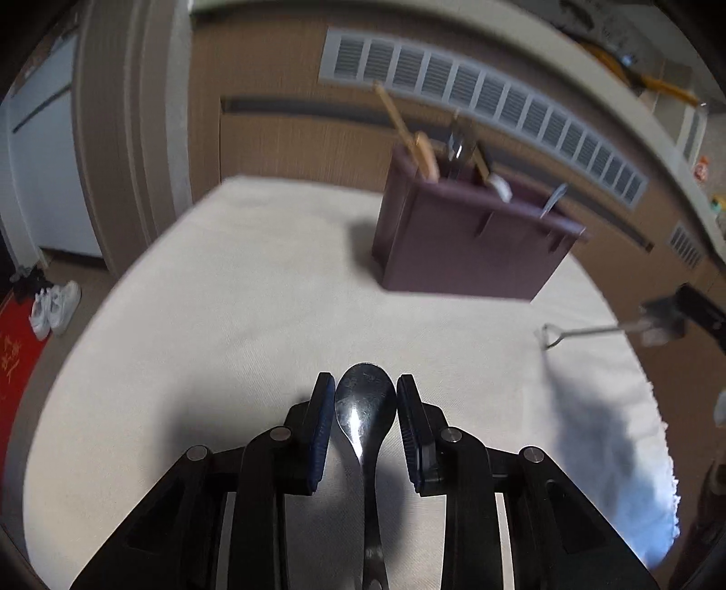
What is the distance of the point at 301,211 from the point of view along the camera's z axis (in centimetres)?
29.9

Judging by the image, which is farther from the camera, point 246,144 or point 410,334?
point 246,144

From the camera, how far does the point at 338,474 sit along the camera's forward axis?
12.8 cm

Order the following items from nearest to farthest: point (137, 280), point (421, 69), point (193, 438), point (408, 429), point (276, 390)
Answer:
point (408, 429) < point (193, 438) < point (276, 390) < point (137, 280) < point (421, 69)

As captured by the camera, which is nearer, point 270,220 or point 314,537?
point 314,537

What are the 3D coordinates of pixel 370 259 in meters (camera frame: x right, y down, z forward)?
(0.006, -0.044, 0.260)

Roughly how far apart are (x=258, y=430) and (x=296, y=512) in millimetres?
50

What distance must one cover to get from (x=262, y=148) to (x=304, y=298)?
276mm

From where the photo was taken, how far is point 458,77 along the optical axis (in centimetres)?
25.0

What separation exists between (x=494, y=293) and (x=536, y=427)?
0.446ft

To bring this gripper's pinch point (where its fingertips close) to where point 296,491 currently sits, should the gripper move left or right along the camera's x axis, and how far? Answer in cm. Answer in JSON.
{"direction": "left", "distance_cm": 1.9}

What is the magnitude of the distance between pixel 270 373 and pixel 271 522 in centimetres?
12.0

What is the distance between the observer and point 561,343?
234mm

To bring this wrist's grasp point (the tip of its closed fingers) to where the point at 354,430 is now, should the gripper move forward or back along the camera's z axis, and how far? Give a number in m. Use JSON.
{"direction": "back", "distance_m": 0.021}

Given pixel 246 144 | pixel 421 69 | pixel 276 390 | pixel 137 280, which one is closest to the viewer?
pixel 276 390

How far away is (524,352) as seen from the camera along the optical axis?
216mm

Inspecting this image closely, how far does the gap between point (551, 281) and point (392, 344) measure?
0.890ft

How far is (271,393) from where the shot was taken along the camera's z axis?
0.497 feet

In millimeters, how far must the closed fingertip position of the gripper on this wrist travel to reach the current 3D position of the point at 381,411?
20

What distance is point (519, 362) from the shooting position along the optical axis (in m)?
0.207

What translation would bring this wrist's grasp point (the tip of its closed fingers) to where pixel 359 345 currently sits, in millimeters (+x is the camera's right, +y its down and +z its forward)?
(-3, -8, 60)

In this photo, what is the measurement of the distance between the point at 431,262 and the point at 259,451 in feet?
0.599

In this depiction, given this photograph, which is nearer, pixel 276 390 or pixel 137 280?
pixel 276 390

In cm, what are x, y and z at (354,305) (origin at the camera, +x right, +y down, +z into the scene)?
(-0.8, -0.1, 21.5)

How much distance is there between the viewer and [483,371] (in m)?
0.194

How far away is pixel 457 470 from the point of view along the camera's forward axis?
63 millimetres

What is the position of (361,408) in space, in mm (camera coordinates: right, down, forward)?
(-1, 44, 116)
